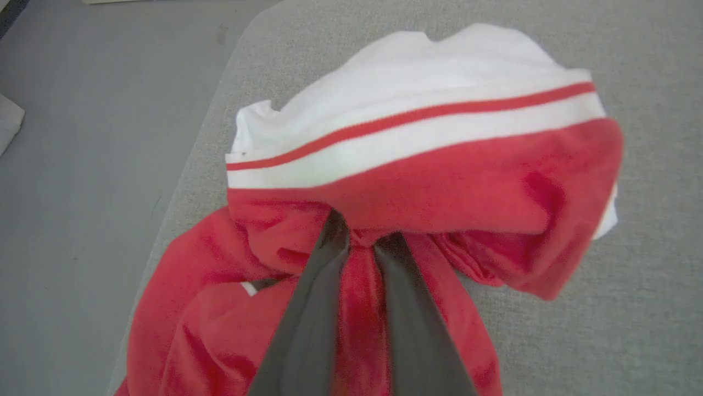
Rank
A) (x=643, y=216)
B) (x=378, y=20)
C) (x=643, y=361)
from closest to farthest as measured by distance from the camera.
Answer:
(x=643, y=361) < (x=643, y=216) < (x=378, y=20)

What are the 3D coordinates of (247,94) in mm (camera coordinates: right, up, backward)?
(-92, 83, -240)

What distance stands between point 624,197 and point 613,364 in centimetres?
8.2

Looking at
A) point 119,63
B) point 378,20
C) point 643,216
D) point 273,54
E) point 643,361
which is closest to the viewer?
point 643,361

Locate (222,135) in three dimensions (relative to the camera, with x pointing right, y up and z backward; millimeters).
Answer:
(-106, 42, -219)

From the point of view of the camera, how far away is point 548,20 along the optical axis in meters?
0.195

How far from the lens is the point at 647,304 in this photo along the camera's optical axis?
0.385 feet

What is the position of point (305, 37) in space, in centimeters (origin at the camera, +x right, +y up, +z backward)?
(-4.2, 13.9, -24.9)

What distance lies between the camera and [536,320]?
0.410 feet

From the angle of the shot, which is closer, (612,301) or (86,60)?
(612,301)

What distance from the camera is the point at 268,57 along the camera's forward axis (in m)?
0.255

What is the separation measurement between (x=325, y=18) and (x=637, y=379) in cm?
32.4

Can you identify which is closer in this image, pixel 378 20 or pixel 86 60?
pixel 378 20

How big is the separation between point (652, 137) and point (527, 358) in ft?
0.468

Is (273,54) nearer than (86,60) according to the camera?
Yes

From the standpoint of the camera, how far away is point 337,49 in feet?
0.748

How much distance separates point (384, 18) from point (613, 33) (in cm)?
17.0

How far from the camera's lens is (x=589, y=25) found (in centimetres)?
18.7

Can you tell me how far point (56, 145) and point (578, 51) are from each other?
126.1 centimetres

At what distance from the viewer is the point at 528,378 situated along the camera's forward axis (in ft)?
0.386

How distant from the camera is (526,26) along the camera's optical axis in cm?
19.5

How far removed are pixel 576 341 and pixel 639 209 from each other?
0.249 feet

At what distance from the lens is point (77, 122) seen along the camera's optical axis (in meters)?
0.730
